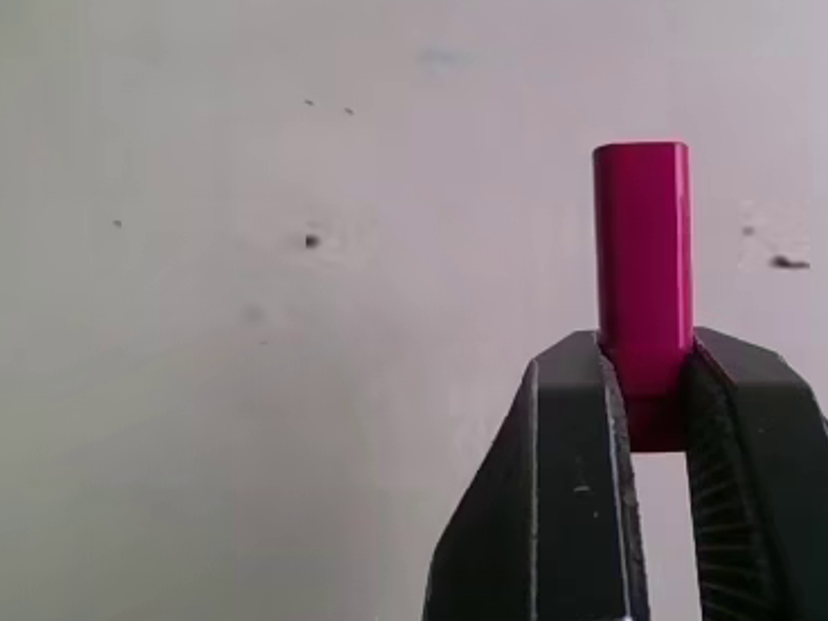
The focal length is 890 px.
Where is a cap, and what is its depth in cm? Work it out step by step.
Position in the image: (642, 262)
Endpoints: (641, 145), (647, 448)
Span in pixels = √((647 - 641)² + (448 - 145)²) = 303 px
Actual span ≈ 3.2 cm
Depth = focal length · actual span / span in pixels = 890 · 3.2 / 303 = 9.4 cm
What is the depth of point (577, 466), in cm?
7.0
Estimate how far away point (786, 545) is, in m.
0.064
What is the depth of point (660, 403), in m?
0.094
